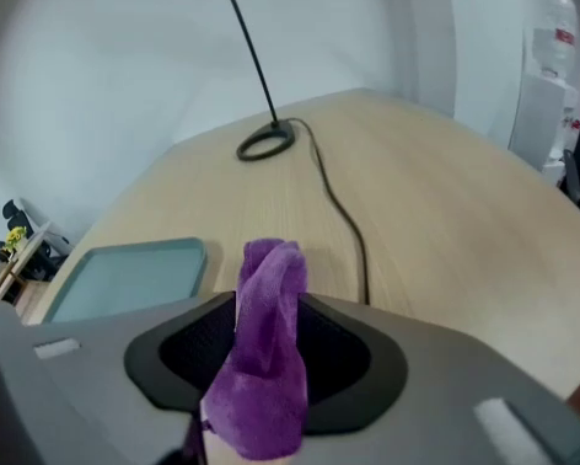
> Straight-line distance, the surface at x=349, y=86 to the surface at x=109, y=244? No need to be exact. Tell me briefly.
The distance is about 39 in.
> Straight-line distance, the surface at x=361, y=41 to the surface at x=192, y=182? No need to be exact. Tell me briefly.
The distance is about 34 in.
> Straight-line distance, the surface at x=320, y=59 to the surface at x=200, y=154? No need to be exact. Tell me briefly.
The distance is about 24 in.
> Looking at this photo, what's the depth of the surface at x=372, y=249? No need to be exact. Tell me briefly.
6 in or so.
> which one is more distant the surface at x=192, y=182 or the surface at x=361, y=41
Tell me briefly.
My answer is the surface at x=361, y=41.
